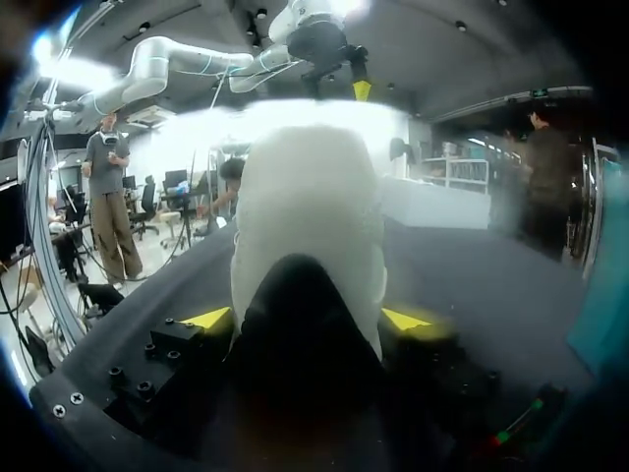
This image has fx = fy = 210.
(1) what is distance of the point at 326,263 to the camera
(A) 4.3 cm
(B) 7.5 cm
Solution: B
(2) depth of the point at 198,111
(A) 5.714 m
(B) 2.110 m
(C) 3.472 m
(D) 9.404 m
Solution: C
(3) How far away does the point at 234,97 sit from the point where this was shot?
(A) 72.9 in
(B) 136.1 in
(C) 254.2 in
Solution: B
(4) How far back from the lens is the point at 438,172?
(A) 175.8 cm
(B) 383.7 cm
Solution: B
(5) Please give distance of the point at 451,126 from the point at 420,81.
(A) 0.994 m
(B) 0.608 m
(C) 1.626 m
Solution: C
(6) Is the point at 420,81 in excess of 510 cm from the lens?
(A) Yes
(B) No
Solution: B
